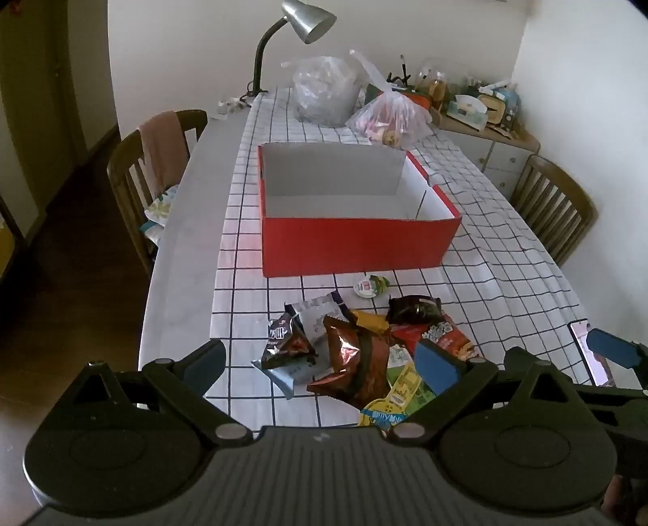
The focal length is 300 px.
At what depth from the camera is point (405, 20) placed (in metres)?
0.89

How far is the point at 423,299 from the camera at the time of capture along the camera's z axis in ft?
1.24

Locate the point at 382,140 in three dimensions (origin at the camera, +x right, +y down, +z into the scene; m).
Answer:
(0.173, -0.360, 0.778)

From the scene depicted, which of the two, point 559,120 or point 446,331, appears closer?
point 446,331

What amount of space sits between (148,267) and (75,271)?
3.131 ft

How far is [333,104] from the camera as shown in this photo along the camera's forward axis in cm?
78.6

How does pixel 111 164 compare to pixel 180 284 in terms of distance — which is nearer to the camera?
pixel 180 284

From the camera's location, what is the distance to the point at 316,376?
0.32m

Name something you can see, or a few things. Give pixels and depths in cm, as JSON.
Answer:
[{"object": "brown foil bag", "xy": [352, 356], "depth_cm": 29.3}, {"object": "small jelly cup", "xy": [369, 286], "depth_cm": 41.0}, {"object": "dark packet", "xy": [412, 310], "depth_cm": 36.7}, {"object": "lamp", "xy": [308, 20], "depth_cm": 67.0}, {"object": "checked cloth", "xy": [486, 258], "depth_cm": 50.2}, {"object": "red box", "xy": [357, 238], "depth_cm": 38.6}]

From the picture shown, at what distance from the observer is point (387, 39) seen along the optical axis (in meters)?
0.95

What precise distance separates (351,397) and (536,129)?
1.49 meters

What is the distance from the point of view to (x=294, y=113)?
2.826 feet

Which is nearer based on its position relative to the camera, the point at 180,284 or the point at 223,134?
the point at 180,284

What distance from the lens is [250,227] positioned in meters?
0.49

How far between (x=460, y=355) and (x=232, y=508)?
348 mm

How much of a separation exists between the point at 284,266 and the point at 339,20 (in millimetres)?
1082

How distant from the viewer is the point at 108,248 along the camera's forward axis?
1449mm

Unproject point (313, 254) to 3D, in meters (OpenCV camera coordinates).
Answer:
(-0.009, -0.020, 0.397)
